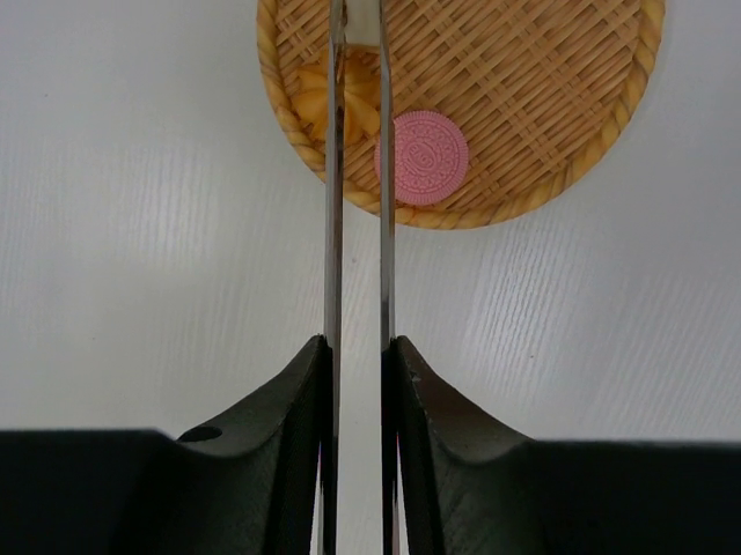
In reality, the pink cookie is 34 mm wide.
